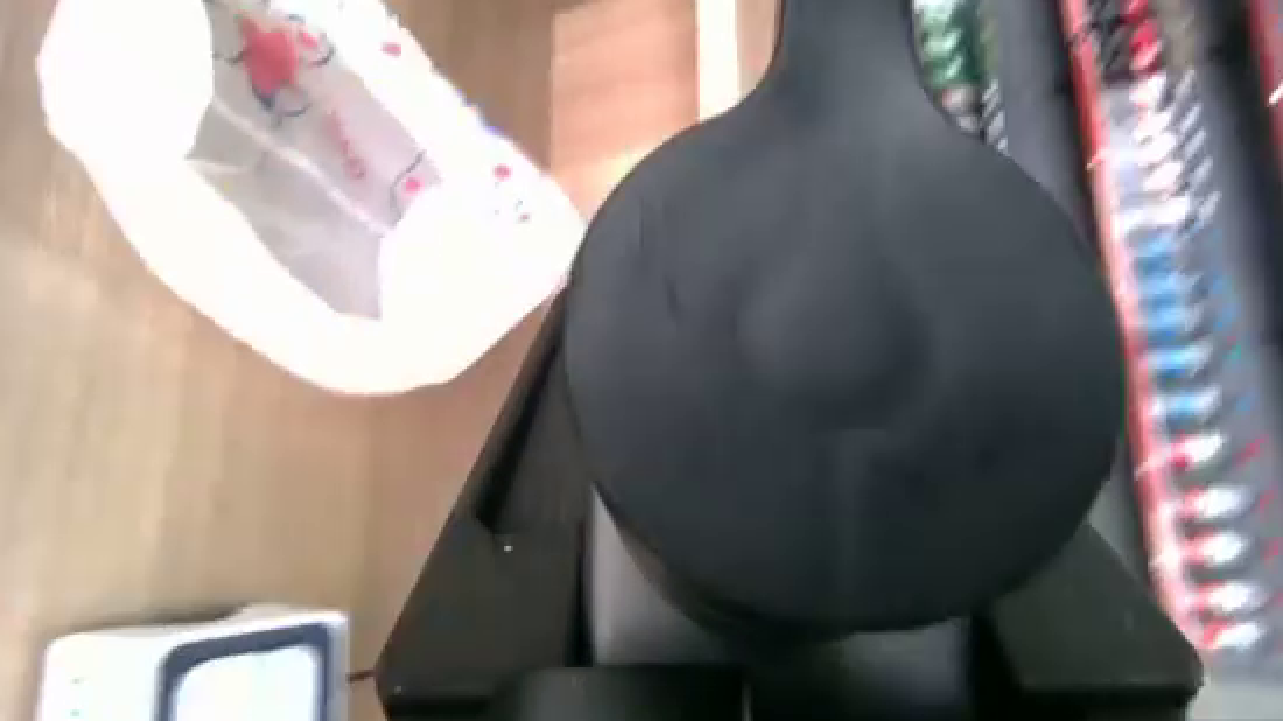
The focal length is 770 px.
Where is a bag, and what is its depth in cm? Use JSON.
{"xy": [323, 199], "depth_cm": 52.8}
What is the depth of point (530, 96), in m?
0.794
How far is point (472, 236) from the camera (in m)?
0.548
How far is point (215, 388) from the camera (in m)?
0.447
